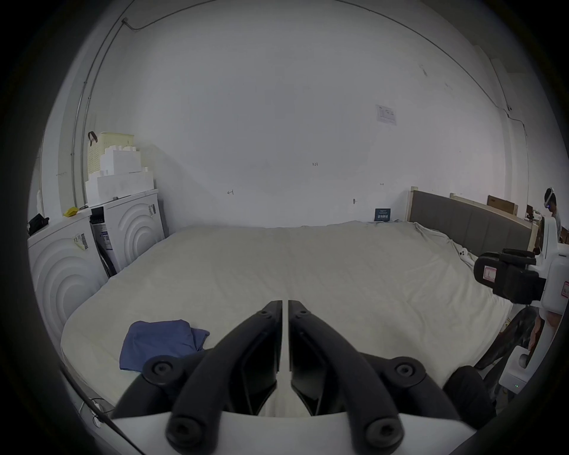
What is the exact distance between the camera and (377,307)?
0.446 m

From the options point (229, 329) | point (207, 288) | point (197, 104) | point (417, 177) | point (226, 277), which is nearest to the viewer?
point (229, 329)

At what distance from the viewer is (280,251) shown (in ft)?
2.721

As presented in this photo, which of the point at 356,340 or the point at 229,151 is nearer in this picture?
the point at 356,340

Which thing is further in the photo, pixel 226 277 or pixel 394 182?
pixel 394 182

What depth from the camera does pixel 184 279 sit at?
0.571 meters

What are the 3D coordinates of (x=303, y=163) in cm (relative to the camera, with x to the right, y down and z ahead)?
(13.8, -48.8, 119.8)

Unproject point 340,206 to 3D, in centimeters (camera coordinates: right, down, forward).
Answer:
(44.9, -17.5, 131.7)

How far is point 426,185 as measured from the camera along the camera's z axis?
1.295 m

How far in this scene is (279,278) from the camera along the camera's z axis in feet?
2.021

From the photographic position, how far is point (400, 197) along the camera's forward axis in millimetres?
1322

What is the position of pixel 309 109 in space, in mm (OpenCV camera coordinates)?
(185, -906, 1067)

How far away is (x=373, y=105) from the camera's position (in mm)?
1060

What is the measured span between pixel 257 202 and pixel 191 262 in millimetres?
708

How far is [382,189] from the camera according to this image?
1295 mm

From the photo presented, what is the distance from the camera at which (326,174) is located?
1235 millimetres

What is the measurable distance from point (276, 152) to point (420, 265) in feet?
3.786

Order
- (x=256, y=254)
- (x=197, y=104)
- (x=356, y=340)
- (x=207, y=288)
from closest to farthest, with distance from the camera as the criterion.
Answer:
(x=356, y=340) → (x=207, y=288) → (x=256, y=254) → (x=197, y=104)

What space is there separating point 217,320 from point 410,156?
184.4cm

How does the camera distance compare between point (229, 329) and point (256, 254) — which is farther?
point (256, 254)

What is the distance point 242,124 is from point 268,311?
1315 millimetres

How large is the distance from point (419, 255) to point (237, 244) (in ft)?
3.322

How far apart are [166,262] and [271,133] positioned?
3.531ft
